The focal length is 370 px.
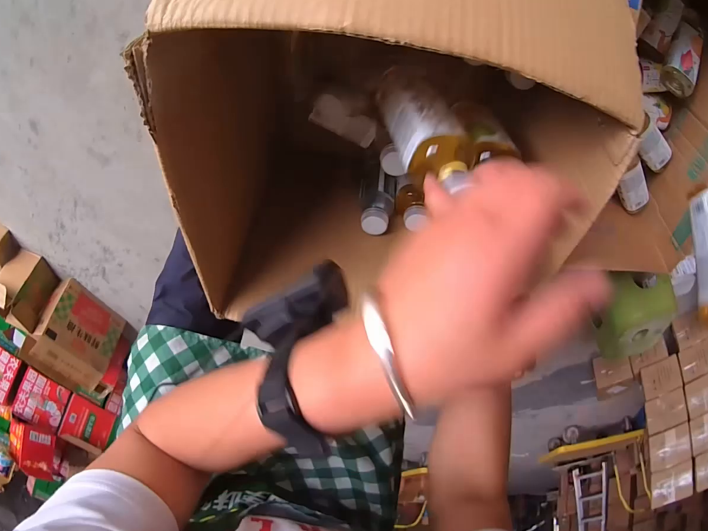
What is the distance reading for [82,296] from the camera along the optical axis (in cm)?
126.7

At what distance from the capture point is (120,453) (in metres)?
0.187

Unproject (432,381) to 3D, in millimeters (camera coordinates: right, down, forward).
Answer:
(32, 47, 141)

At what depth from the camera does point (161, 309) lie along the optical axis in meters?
0.416

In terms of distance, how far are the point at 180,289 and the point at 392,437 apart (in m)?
0.332

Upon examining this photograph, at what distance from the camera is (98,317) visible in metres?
1.307

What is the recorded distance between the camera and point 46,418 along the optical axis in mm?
1239

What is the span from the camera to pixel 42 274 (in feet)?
3.765

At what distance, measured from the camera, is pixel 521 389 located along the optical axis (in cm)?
176.9

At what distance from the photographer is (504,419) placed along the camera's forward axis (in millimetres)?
288

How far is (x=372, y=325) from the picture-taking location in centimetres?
15.0

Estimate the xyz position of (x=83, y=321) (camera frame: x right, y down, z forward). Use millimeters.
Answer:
(-1137, 267, 1229)

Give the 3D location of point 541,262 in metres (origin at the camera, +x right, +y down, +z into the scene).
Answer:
(0.073, 0.000, 0.129)
